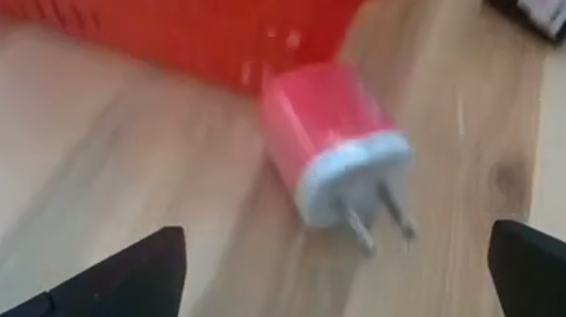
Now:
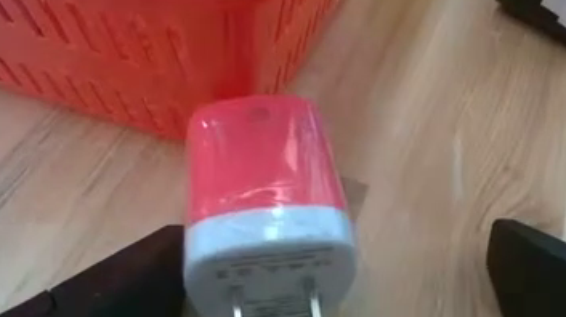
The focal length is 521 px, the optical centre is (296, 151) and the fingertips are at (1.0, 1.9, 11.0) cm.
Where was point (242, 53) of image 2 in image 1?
[340, 32]
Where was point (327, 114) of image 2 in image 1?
[365, 76]
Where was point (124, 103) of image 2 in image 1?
[221, 63]
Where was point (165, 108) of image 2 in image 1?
[260, 68]
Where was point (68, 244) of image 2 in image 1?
[176, 179]
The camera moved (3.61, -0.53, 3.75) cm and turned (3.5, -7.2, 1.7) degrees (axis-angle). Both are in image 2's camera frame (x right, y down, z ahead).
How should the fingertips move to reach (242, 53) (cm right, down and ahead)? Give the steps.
Match in image 1: (340, 32)
Lens distortion: small
With the camera's turn undone = (340, 32) rotated by (-3.5, 7.2, -1.7) degrees = (403, 61)
Disparity in x = 403 - 242 = 161 px
Pixels from centre = 403 - 296 = 107 px
Depth = (focal length · move right - pixels from centre · move ahead) / disparity = (521 · 3.61 - 107 · 3.75) / 161 = (1880.81 - 401.25) / 161 = 1479.56 / 161 = 9.2 cm
Right of the camera = (x - centre x) · depth / focal length = (242 - 296) · 9.2 / 521 = -1.0 cm
Down from the camera = (y - centre y) · depth / focal length = (53 - 151) · 9.2 / 521 = -1.7 cm
Offset = (right, down, depth) - fingertips = (-1.0, -1.7, 9.2) - (1.0, 1.9, 11.0) = (-2.0, -3.6, -1.8) cm
Between the fingers? no
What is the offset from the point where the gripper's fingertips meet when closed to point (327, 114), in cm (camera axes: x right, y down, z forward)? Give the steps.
Match in image 1: (365, 76)
Lens distortion: small
With the camera's turn undone = (365, 76) rotated by (-3.5, 7.2, -1.7) degrees = (431, 104)
Disparity in x = 431 - 327 = 104 px
Pixels from centre = 431 - 296 = 135 px
Depth = (focal length · move right - pixels from centre · move ahead) / disparity = (521 · 3.61 - 135 · 3.75) / 104 = (1880.81 - 506.25) / 104 = 1374.56 / 104 = 13.2 cm
Right of the camera = (x - centre x) · depth / focal length = (327 - 296) · 13.2 / 521 = 0.8 cm
Down from the camera = (y - centre y) · depth / focal length = (114 - 151) · 13.2 / 521 = -0.9 cm
Offset = (right, down, depth) - fingertips = (0.8, -0.9, 13.2) - (1.0, 1.9, 11.0) = (-0.2, -2.8, 2.2) cm
Between the fingers? no
